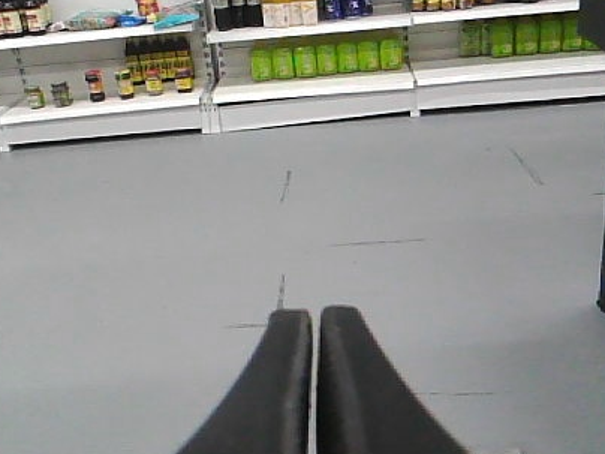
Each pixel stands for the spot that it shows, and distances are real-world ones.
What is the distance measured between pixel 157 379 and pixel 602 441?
0.935 meters

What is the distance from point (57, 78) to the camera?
355.5 centimetres

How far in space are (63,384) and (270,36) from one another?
1.874 meters

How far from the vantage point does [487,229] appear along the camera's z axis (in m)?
2.190

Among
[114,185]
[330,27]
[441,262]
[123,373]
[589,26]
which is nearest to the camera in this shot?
[589,26]

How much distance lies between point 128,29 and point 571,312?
2.214 m

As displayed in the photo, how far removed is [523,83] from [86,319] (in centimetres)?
209.1

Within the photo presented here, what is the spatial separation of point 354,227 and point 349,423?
220.3 cm

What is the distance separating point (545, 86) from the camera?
10.323 feet

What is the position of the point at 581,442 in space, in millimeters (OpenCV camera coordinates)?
(515, 397, 1402)

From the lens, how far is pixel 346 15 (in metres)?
3.190

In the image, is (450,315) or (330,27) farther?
(330,27)

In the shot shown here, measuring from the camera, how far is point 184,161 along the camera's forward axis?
2.956 m

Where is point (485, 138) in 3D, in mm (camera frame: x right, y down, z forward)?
(717, -346, 2884)

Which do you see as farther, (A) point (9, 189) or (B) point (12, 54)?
(B) point (12, 54)

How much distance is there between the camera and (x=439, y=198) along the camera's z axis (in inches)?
95.03

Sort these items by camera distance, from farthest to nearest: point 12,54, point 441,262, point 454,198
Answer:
point 12,54 → point 454,198 → point 441,262

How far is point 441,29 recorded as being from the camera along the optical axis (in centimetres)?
341.1

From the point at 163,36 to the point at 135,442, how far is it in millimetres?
2306

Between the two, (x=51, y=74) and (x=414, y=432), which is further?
(x=51, y=74)

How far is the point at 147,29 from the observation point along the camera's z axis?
10.304 ft

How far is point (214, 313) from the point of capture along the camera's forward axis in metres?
1.938

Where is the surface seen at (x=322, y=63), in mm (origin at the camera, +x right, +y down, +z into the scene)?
(89, -739, 3317)
